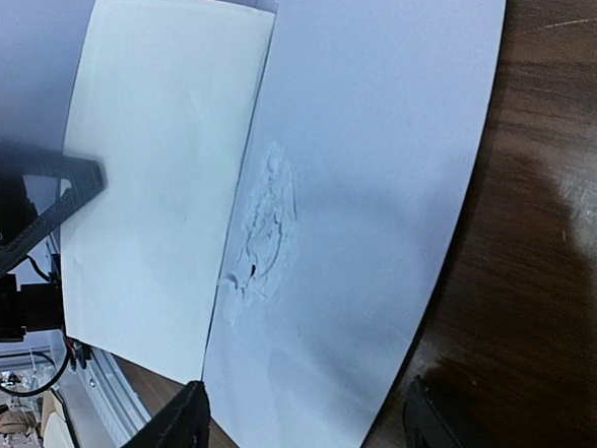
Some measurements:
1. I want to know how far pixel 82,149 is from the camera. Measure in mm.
137 millimetres
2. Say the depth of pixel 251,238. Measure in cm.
14.0 centimetres
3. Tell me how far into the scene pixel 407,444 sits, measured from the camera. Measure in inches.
3.5 inches
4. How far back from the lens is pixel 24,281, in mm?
489 millimetres
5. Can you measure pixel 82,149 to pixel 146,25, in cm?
6.4 centimetres
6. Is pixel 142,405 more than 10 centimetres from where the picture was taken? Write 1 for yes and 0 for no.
1
